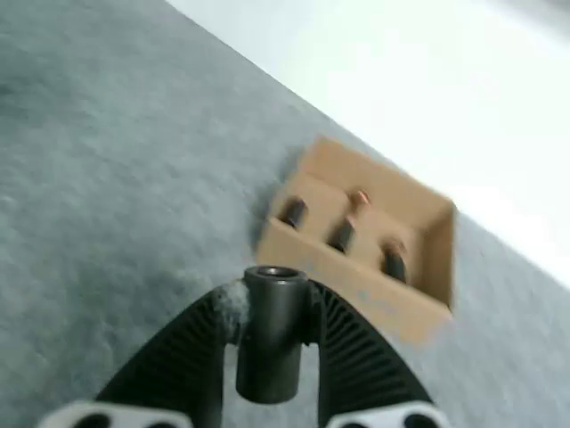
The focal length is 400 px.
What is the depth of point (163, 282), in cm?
29.2
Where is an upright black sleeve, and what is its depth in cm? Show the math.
Pixel: (269, 351)
Edge pixels: (267, 403), (278, 267)
Apparent size = √((278 - 267)² + (403 - 267)²) = 136 px
Physical size ≈ 3.8 cm
Depth = focal length · physical size / apparent size = 400 · 3.8 / 136 = 11.2 cm
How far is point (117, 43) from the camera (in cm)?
49.7
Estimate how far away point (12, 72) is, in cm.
39.5
